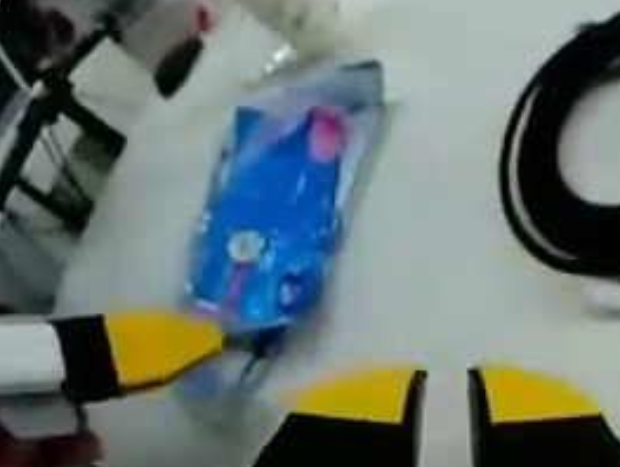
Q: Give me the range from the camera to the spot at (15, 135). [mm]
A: 564 mm
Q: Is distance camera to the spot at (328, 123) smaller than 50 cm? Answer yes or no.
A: yes
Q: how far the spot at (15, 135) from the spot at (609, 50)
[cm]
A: 65.0 cm
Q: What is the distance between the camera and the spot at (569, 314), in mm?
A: 151 mm
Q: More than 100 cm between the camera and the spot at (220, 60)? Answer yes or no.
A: no
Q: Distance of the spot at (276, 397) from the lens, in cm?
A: 23.2 cm
